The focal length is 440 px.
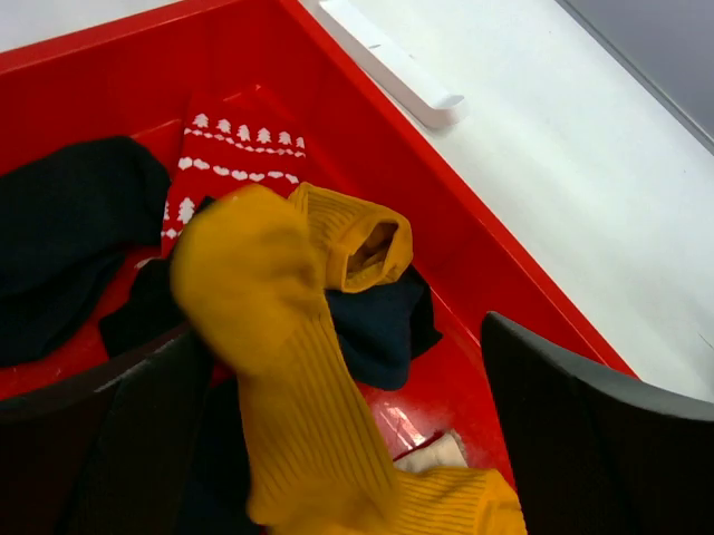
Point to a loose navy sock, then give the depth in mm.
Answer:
(379, 323), 239 mm

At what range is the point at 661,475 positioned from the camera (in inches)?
2.46

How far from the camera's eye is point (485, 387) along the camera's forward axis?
0.293 m

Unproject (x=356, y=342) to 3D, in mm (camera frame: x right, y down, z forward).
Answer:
(-1, 39, 234)

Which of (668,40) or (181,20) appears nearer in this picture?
(181,20)

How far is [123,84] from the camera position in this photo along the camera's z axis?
0.857 ft

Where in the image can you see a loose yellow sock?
(279,368)

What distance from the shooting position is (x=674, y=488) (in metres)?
0.061

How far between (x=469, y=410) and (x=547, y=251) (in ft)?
0.510

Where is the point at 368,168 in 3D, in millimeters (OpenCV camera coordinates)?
(7, -69, 301)

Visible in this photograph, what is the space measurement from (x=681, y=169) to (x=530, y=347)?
1.518 feet

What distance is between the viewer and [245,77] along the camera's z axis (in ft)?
1.065

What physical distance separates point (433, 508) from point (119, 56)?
300 millimetres

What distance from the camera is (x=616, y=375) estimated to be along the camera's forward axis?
0.092 m

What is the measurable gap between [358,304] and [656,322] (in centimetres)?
27.7

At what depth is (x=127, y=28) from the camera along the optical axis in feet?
0.792

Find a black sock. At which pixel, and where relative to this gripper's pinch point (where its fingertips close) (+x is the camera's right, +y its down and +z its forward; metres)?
(67, 234), offset (-0.153, -0.037, 0.084)

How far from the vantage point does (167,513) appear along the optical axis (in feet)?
0.353

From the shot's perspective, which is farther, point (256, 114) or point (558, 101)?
point (558, 101)

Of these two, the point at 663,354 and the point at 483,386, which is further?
the point at 663,354
